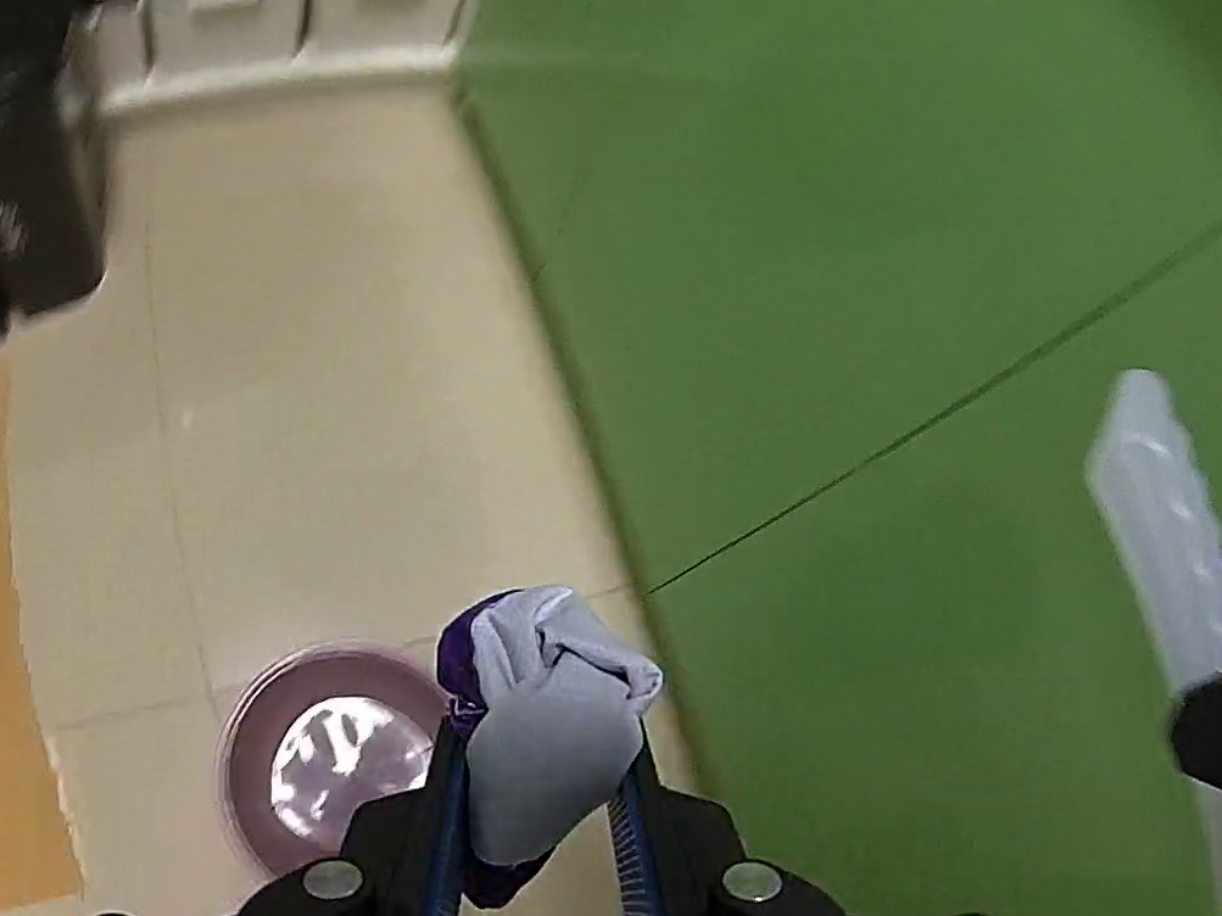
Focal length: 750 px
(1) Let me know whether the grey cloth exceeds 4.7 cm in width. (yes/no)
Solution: No.
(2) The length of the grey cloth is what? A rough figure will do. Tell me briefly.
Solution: Around 4 cm long.
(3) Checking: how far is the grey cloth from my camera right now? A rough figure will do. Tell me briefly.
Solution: Around 10 cm.
